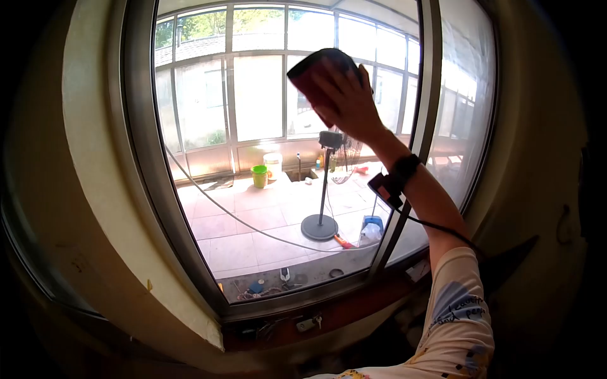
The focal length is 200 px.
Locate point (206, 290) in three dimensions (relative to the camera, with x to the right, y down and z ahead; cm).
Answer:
(-26.2, 28.5, 46.4)

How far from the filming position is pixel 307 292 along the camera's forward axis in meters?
0.619

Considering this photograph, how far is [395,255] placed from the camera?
2.491 ft

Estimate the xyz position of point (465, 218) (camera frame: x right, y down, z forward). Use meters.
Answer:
(0.909, 0.143, 0.748)

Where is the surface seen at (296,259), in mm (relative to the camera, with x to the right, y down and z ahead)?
(-3, 645, 1775)

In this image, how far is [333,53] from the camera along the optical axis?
0.824 feet

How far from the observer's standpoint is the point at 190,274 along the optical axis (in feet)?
1.375

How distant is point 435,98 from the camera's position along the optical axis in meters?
0.320

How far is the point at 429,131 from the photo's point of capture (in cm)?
35.8

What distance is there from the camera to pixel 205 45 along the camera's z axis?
421.6 centimetres

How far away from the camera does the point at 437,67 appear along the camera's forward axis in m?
0.277

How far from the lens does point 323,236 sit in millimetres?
2108
